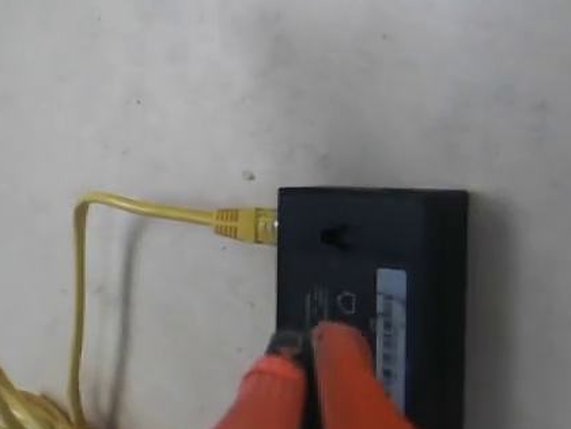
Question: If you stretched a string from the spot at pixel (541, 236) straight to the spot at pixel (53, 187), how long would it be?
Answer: Roughly 24.4 centimeters in a straight line.

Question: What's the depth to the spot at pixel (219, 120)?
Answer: Estimated at 25.8 centimeters.

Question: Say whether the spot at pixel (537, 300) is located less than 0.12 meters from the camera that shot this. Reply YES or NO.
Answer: NO

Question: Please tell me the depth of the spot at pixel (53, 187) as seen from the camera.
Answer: Its depth is about 33.8 centimeters.

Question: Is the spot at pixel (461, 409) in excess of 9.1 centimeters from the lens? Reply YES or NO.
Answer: YES

